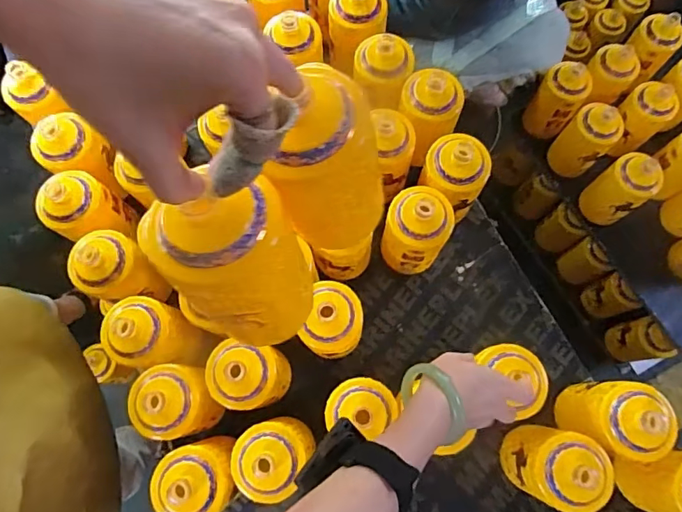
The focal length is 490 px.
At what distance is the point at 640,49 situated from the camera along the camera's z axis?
1006 millimetres

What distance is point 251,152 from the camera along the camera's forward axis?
0.792ft

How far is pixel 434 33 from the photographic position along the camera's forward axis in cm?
98.1

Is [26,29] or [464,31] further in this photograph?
[464,31]

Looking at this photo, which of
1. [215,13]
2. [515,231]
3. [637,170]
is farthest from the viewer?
[515,231]

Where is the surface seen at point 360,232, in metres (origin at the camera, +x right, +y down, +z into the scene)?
(0.017, -0.020, 0.414)

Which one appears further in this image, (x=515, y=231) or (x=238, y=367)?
(x=515, y=231)

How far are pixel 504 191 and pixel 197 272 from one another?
115.4 centimetres

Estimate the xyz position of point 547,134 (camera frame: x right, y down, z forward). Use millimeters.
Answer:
(446, -261, 1055)

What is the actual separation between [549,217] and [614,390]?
1.988 feet

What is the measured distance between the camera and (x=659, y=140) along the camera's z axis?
109.0cm

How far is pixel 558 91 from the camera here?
0.958 metres

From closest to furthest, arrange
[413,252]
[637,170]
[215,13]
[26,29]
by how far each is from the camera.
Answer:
[26,29] < [215,13] < [413,252] < [637,170]

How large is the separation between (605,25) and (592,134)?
2.171 feet

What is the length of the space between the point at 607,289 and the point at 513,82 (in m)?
0.498

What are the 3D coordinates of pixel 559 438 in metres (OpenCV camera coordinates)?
(0.256, 0.214, 0.574)

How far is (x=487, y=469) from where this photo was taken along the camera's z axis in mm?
707

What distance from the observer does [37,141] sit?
26.27 inches

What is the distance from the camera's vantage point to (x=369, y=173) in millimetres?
345

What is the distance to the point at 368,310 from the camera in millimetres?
774

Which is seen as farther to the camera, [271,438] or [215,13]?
[271,438]

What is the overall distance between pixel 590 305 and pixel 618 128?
0.423 meters

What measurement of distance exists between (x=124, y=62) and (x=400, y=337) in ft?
2.052
